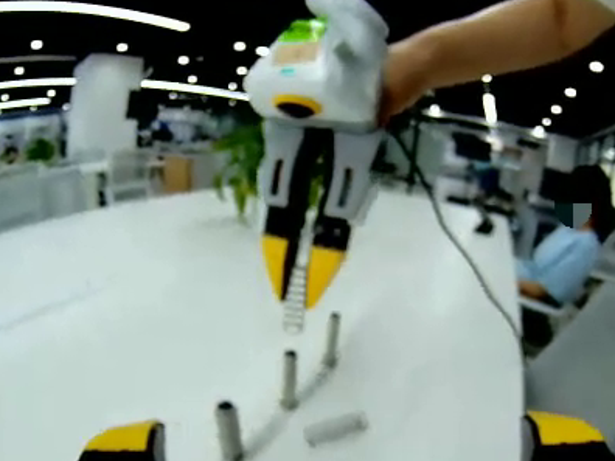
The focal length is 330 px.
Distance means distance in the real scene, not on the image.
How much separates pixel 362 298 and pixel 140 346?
12.63 inches

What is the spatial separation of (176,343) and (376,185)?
10.73 inches

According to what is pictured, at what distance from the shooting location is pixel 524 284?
0.959 m

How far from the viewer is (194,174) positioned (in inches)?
160.20

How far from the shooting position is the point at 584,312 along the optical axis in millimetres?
270

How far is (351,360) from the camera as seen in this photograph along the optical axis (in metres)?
0.333

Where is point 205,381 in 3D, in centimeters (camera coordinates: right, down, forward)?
(-10.0, 14.0, 28.1)

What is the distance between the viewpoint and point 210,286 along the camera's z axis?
484mm

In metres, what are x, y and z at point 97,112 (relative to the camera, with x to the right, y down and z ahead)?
(-3.322, -1.940, 4.207)

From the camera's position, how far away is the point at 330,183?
231 millimetres

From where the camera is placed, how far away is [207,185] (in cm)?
432.2

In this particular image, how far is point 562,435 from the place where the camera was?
6.3 cm

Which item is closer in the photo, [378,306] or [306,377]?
[306,377]

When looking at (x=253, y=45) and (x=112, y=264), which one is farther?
(x=253, y=45)

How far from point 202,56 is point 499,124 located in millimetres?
5225

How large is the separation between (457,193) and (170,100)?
16.280 ft

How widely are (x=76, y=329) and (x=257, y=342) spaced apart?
23.4 centimetres

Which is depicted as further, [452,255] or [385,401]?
[452,255]

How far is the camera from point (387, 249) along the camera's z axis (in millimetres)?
748

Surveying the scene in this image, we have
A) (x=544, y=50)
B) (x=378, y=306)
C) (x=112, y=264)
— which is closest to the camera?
(x=544, y=50)

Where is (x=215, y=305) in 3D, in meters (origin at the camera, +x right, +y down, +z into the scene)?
(-0.127, 0.098, 0.429)

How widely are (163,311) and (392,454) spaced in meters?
0.326

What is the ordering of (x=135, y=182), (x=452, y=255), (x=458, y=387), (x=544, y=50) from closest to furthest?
(x=544, y=50) < (x=458, y=387) < (x=452, y=255) < (x=135, y=182)
